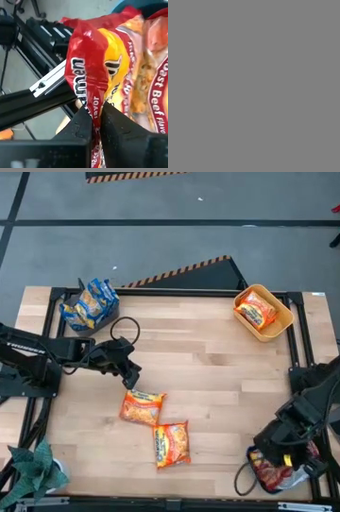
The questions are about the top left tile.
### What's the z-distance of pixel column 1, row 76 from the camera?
Approximately 91.8 inches

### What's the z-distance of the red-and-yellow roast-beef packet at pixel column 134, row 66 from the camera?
Approximately 5.1 inches

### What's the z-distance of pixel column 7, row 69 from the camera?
Approximately 85.5 inches

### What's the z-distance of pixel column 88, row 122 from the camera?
Approximately 2.9 inches

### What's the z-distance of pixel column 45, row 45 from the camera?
Approximately 13.5 inches

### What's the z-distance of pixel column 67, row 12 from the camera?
Approximately 51.3 inches

